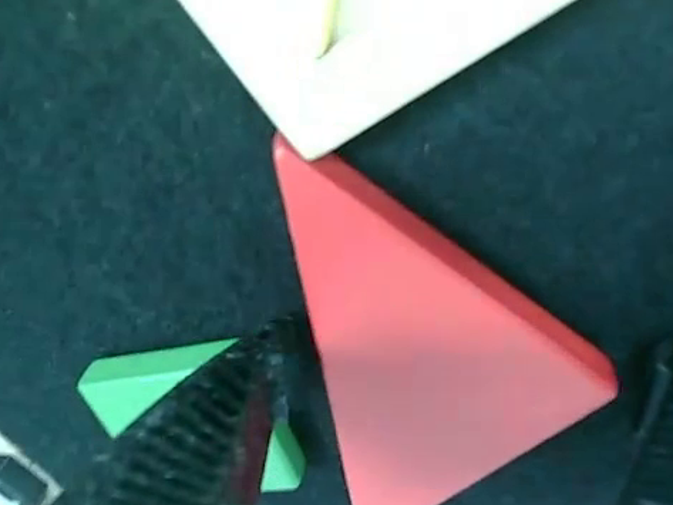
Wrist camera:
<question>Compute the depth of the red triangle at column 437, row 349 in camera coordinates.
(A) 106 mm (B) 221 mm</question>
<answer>A</answer>
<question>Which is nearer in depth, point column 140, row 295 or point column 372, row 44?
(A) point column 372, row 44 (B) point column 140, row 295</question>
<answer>A</answer>
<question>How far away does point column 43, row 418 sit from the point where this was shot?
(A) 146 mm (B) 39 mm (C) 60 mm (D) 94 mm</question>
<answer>A</answer>
